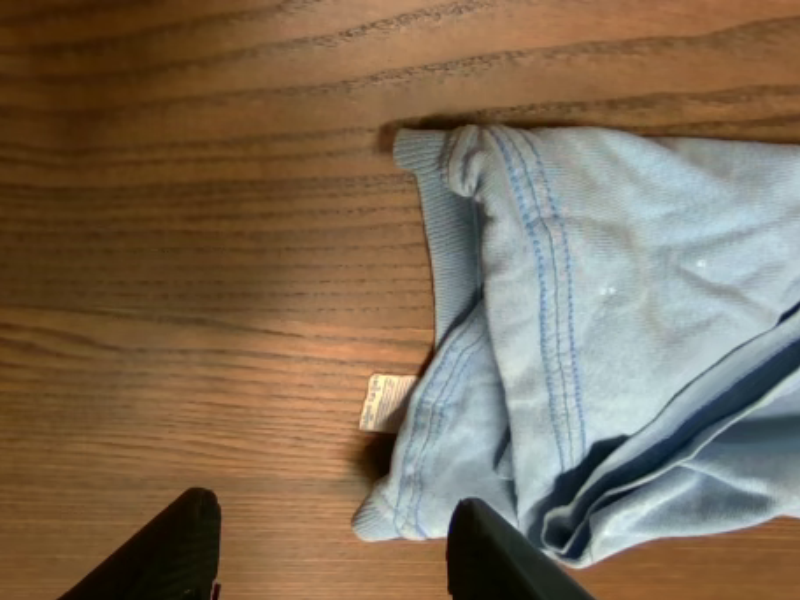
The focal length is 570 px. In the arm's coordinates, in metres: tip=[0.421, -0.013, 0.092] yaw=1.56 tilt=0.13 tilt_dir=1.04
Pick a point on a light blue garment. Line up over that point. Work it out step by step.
Light blue garment: pixel (655, 400)
Where the gripper would land: (302, 270)
Offset right in the image ≈ 0.132 m
Offset up in the image ≈ -0.056 m
Image right, in the arm's axes = (cos(yaw), sin(yaw)) = (cos(1.56), sin(1.56)) = (0.011, 1.000)
Image up, in the arm's axes = (-sin(yaw), cos(yaw)) = (-1.000, 0.011)
Move = offset right · image right + offset up · image up = 0.132 · (0.011, 1.000) + (-0.056) · (-1.000, 0.011) = (0.057, 0.131) m
New position = tip + move = (0.421, -0.013) + (0.057, 0.131) = (0.478, 0.118) m
Length of the move = √(0.057² + 0.131²) = 0.143 m
Lined up already (within 0.02 m)? 0.143 ≥ 0.02, so no
